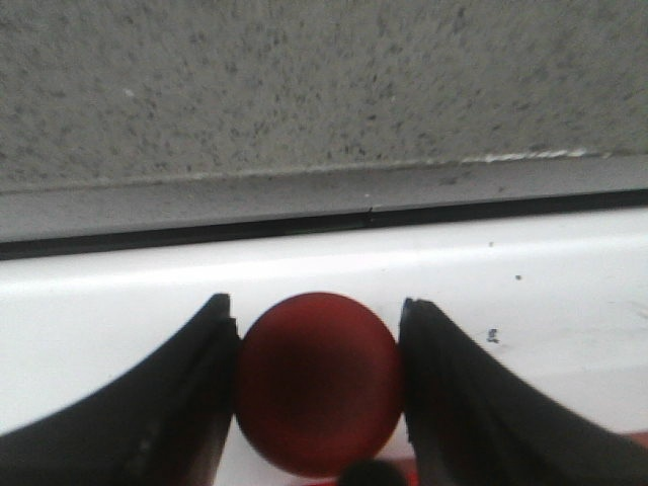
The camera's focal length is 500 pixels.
> What depth does the camera see the surface at [312, 83] at? (in inches) Digits only.
7.7
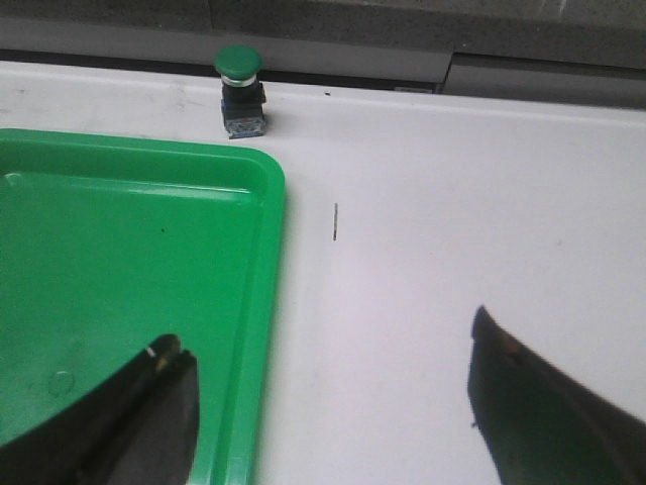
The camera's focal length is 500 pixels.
> What depth does the camera see the surface at [96, 88] at? (in inches) Digits only.
19.2
